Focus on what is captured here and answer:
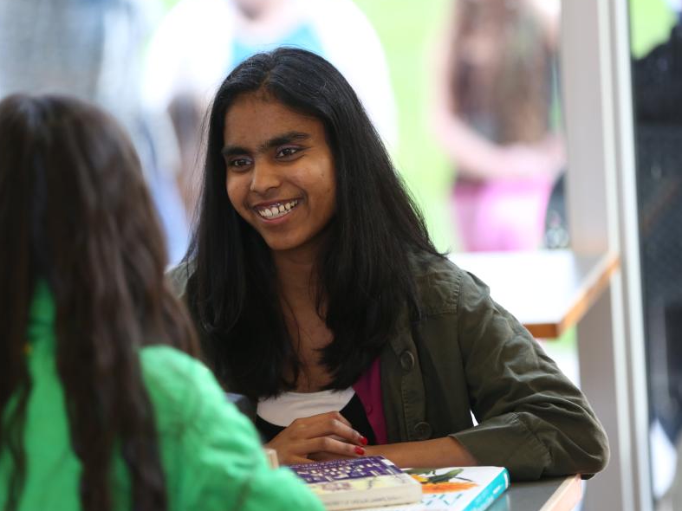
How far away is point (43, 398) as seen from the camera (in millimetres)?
1973

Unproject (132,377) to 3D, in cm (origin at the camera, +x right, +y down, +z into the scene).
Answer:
(-17, 10, 197)

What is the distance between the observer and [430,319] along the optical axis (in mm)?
3757

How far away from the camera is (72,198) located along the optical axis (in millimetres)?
2017

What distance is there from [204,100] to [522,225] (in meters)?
1.03

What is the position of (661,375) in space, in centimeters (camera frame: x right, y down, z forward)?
(85, 32, 654)

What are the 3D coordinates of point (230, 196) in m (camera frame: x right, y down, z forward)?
(-0.18, -0.10, 3.98)

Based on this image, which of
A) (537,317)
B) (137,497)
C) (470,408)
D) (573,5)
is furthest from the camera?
(573,5)

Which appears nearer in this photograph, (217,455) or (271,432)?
(217,455)

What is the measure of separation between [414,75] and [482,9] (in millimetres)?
294

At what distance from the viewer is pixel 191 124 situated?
24.1ft

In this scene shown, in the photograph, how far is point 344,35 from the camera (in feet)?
22.8

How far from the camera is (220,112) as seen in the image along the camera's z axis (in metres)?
4.01

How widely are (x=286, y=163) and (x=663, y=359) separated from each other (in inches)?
111

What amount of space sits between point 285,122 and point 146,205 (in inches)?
68.9

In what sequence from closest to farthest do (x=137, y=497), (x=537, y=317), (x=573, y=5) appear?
(x=137, y=497) < (x=537, y=317) < (x=573, y=5)

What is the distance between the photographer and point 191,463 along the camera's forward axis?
6.58 ft

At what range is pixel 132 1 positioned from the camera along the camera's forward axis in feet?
24.1

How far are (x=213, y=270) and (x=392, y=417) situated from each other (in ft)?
1.53

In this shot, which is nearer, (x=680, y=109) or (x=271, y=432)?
(x=271, y=432)

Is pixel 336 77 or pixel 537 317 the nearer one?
pixel 336 77

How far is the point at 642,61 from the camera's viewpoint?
6404mm

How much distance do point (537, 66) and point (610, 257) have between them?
68 centimetres
